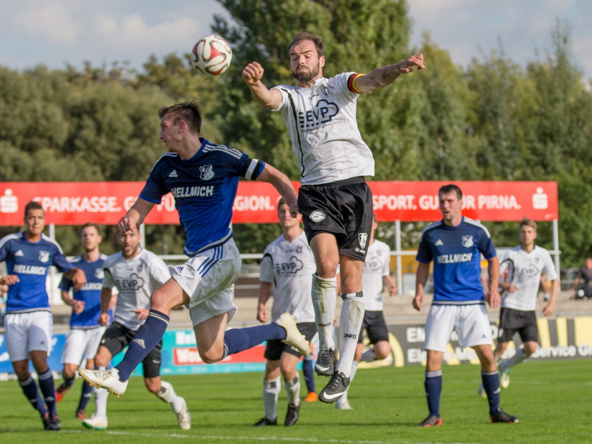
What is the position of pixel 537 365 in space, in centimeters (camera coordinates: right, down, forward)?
(602, 359, 2152)

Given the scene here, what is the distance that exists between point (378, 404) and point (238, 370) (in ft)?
31.8

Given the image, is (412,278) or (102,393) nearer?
(102,393)

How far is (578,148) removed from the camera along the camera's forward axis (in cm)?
5160

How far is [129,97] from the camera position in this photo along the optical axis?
163 ft

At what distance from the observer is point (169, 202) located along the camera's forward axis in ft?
82.4

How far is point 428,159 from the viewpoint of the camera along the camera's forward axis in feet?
157

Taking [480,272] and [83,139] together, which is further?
[83,139]

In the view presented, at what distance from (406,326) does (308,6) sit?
54.1 feet

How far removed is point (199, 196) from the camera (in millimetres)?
7673

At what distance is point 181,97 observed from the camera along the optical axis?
57.0 m

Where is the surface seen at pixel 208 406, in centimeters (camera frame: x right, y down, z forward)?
(-147, 310, 1439)

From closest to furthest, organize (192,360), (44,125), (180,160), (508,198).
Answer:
(180,160), (192,360), (508,198), (44,125)

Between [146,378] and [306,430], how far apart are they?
2.19 metres

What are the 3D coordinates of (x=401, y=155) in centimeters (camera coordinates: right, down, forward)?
(430, -270, 3517)

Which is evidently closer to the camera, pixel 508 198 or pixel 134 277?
pixel 134 277

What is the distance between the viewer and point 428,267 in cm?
1113

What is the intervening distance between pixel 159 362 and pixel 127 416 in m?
2.40

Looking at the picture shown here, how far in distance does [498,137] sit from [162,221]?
3312 centimetres

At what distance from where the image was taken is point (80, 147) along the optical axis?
48.9m

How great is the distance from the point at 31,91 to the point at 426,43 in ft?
90.3

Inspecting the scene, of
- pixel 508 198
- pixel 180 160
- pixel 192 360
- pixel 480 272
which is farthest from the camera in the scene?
pixel 508 198

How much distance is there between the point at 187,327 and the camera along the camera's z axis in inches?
894
